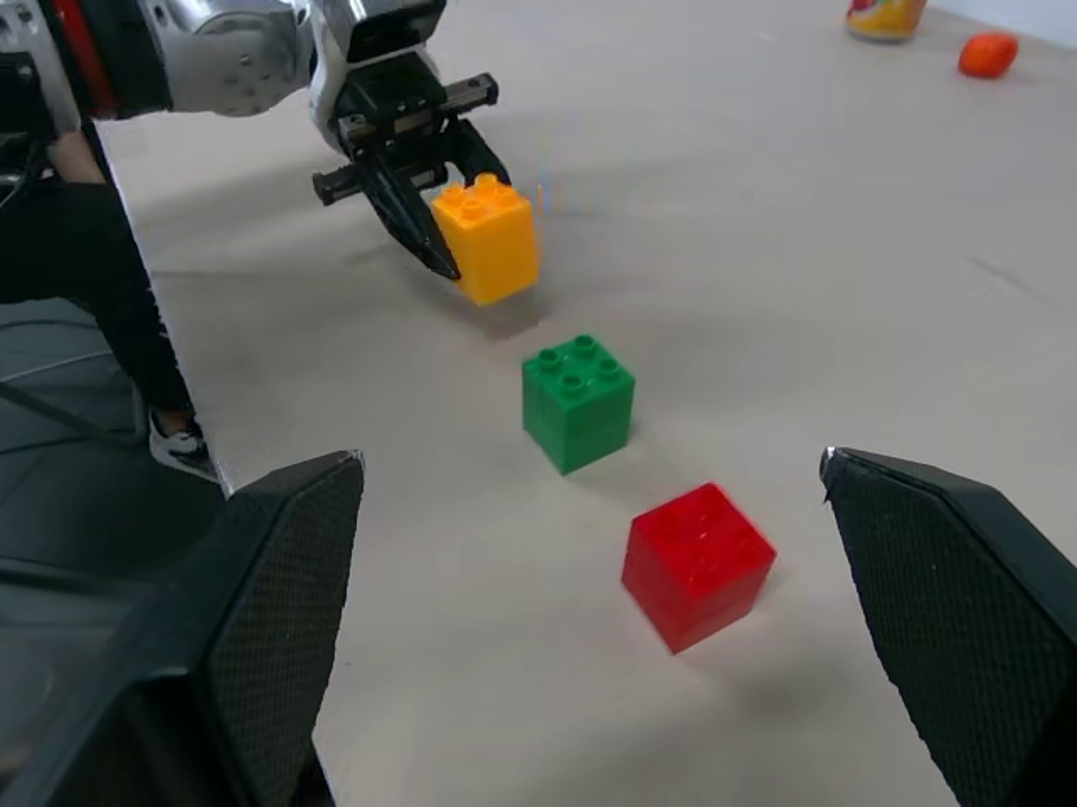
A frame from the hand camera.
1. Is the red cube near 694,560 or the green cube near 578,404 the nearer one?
red cube
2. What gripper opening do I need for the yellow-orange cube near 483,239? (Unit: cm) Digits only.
3.5
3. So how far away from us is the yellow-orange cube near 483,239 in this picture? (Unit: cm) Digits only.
26.1
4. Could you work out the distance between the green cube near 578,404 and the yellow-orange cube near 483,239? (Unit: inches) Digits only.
3.1
